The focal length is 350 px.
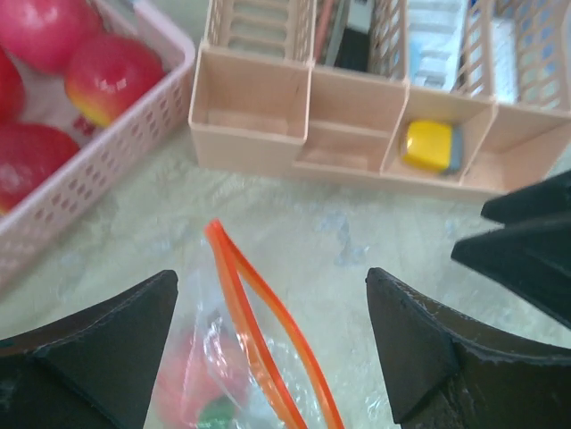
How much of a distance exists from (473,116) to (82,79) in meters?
0.322

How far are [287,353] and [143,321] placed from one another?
0.712ft

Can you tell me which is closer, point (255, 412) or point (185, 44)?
point (185, 44)

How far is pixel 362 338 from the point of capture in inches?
12.55

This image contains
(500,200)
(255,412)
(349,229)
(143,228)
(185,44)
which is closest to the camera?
(500,200)

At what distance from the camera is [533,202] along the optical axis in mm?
220

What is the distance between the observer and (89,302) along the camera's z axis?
28.4 cm

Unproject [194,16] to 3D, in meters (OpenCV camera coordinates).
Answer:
(-0.098, -0.206, 0.353)

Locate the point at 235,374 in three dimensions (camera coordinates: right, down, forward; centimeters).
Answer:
(-4.5, 13.0, 28.7)

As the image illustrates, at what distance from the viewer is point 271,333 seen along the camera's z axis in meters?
0.305

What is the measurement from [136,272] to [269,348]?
5.21 inches

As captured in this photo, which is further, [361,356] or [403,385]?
[361,356]

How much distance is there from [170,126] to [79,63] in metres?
0.080

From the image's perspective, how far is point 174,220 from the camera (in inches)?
12.18

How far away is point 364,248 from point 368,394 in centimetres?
13.1

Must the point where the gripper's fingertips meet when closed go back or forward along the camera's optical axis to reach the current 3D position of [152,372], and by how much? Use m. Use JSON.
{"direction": "back", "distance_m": 0.030}

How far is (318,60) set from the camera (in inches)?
13.18

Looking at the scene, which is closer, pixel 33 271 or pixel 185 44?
pixel 185 44

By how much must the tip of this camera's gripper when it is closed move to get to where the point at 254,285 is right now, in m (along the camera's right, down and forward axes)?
(-0.017, 0.023, 0.096)

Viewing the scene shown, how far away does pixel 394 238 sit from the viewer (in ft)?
1.129

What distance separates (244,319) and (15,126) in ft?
0.718

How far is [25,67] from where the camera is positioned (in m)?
0.302

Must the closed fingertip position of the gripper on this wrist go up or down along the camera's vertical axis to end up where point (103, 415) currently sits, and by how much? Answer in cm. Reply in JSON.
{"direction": "down", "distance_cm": 2.5}

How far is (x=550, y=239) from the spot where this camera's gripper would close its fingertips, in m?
0.134

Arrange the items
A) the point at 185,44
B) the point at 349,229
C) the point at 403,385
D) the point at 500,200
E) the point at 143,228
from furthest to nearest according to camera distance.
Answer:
the point at 349,229 → the point at 143,228 → the point at 185,44 → the point at 500,200 → the point at 403,385

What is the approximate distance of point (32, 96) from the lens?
29.9 centimetres

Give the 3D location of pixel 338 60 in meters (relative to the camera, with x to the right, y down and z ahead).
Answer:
(0.043, -0.138, 0.304)
